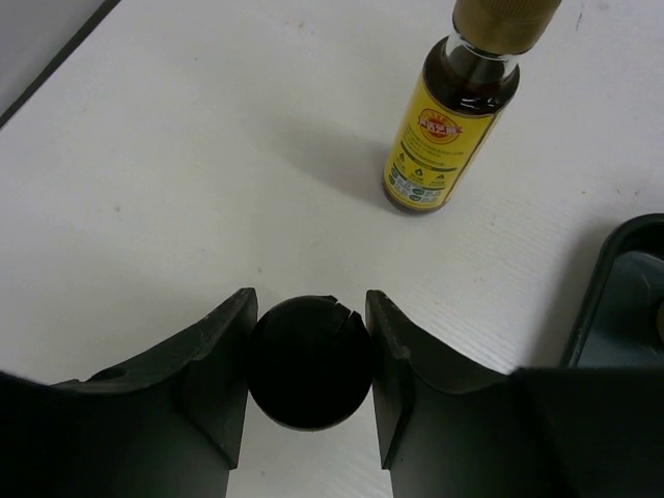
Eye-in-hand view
From where the camera stands, is the slim brown bottle or the round black bottle cap closer? The nearer one is the round black bottle cap.
What distance is there between the slim brown bottle at (469, 80) and the round black bottle cap at (309, 344)? Roughly is fine. They're about 4 inches apart.
Quick check: the round black bottle cap wider than 3 inches? No.
